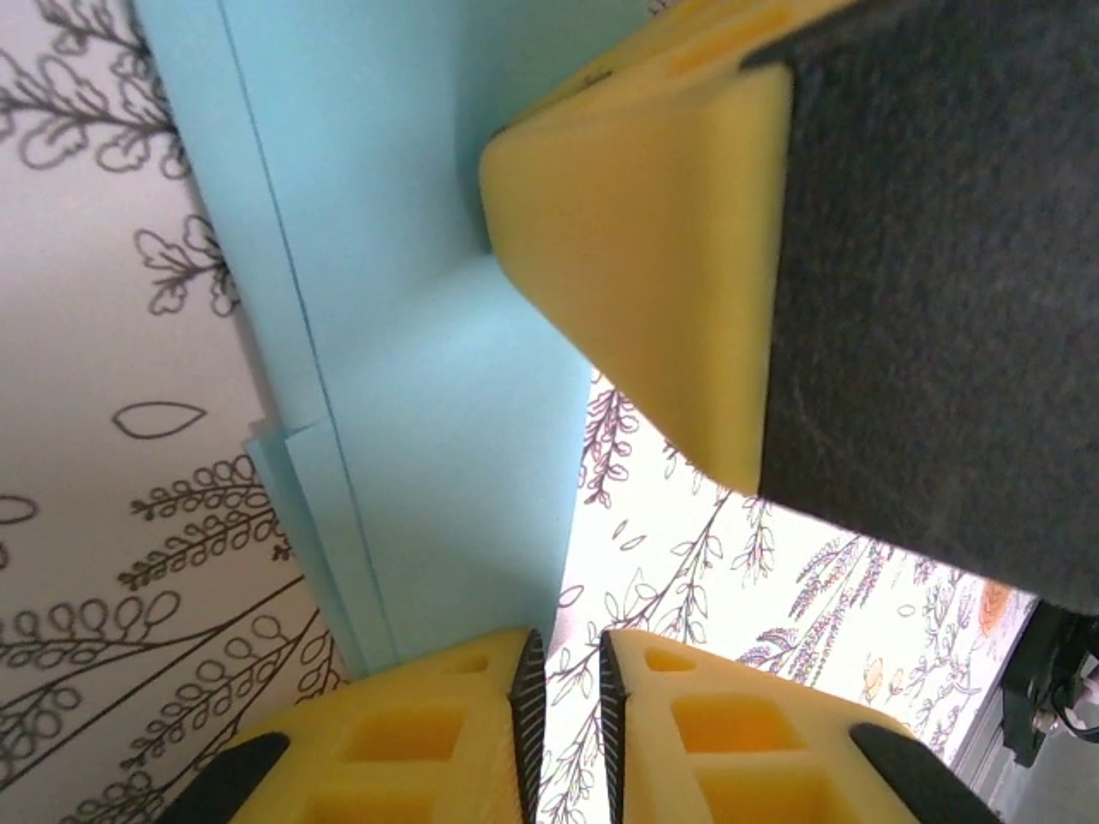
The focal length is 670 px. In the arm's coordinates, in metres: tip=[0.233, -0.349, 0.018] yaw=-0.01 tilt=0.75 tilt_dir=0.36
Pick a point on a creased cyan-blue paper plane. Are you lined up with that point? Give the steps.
Creased cyan-blue paper plane: at (337, 119)
Going straight down, the gripper lands at: (544, 643)
Error right in the picture ≈ -0.027 m
Error up in the picture ≈ 0.068 m
Picture right, in the arm's axes = (cos(yaw), sin(yaw)) = (cos(-0.01), sin(-0.01)) = (1.000, -0.010)
Picture up, in the arm's axes = (-sin(yaw), cos(yaw)) = (0.010, 1.000)
Move = error right × picture right + error up × picture up = -0.027 × (1.000, -0.010) + 0.068 × (0.010, 1.000) = (-0.026, 0.068) m
Goal = tip + move = (0.233, -0.349) + (-0.026, 0.068) = (0.207, -0.281) m
Distance to move = √((-0.026)² + 0.068²) = 0.073 m
Lined up (within 0.02 m)? 0.073 ≥ 0.02, so no
